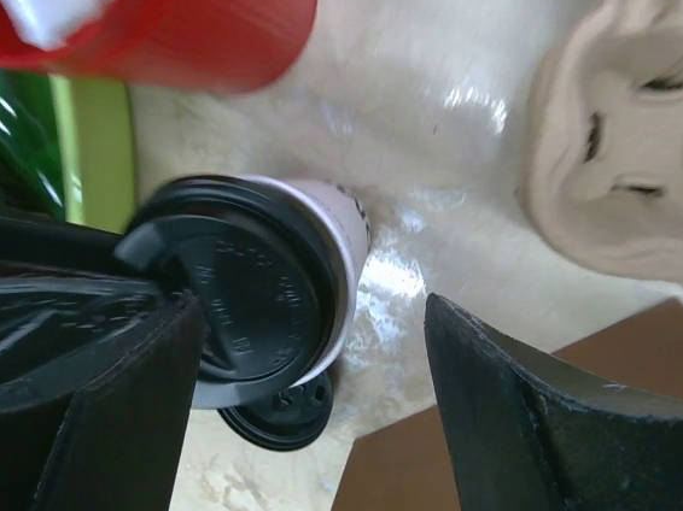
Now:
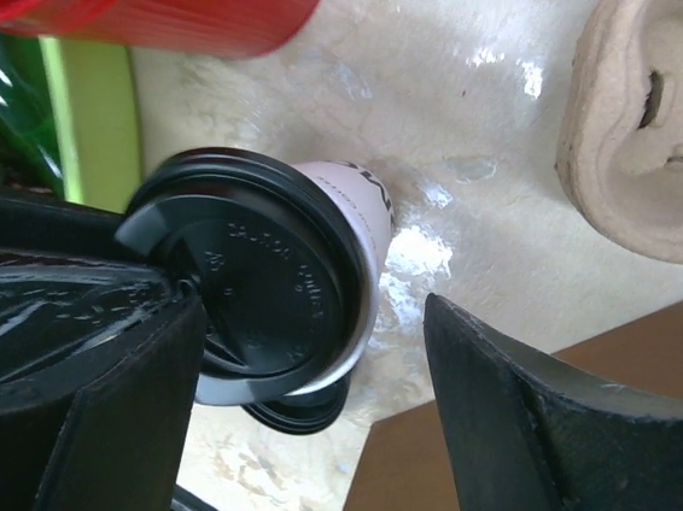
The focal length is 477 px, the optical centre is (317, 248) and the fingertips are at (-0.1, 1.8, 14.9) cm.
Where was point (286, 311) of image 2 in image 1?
[269, 319]
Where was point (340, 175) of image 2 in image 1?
[325, 199]
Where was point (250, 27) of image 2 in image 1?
[244, 69]
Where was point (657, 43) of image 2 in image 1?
[596, 90]
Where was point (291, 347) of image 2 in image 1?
[273, 352]
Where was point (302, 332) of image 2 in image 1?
[283, 338]
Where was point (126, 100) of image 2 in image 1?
[123, 133]
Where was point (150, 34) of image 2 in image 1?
[154, 74]
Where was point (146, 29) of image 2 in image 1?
[152, 70]
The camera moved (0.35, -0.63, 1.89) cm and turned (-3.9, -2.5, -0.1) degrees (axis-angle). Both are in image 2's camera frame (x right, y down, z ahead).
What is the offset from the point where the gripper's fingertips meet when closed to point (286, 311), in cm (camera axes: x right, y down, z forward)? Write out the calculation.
In image 1: (269, 319)
Lens distortion: small
Without the rotation = (269, 319) rotated by (3.9, 2.5, 0.1) degrees = (290, 286)
Disparity in y = 286 − 311 = -25 px
Pixels from centre = 286 − 248 = 38 px
Depth = (focal length × move down − pixels from centre × move ahead) / disparity = (477 × (-0.63) − 38 × 1.89) / (-25) = (-300.51 − 71.82) / (-25) = -372.33 / (-25) = 14.9 cm
Right of the camera = (x − centre x) × depth / focal length = (286 − 317) × 14.9 / 477 = -1.0 cm
Down from the camera = (y − centre y) × depth / focal length = (311 − 248) × 14.9 / 477 = 2.0 cm
From the fingertips = (right, down, depth) − fingertips = (-1.0, 2.0, 14.9) − (-0.1, 1.8, 14.9) = (-0.9, 0.2, 0.0) cm
Would the fingertips close on that exact spot? yes
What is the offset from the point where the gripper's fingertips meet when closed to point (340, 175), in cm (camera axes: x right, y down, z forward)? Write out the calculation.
In image 1: (325, 199)
Lens distortion: small
Without the rotation = (325, 199) rotated by (3.9, 2.5, 0.1) degrees = (346, 166)
Disparity in y = 166 − 175 = -9 px, too small to triangulate
Depth ≈ 20.3 cm
Right of the camera = (x − centre x) × depth / focal length = (340 − 317) × 20.3 / 477 = 1.0 cm
Down from the camera = (y − centre y) × depth / focal length = (175 − 248) × 20.3 / 477 = -3.1 cm
From the fingertips = (right, down, depth) − fingertips = (1.0, -3.1, 20.3) − (-0.1, 1.8, 14.9) = (1.1, -4.9, 5.4) cm
Would the fingertips close on that exact spot? no
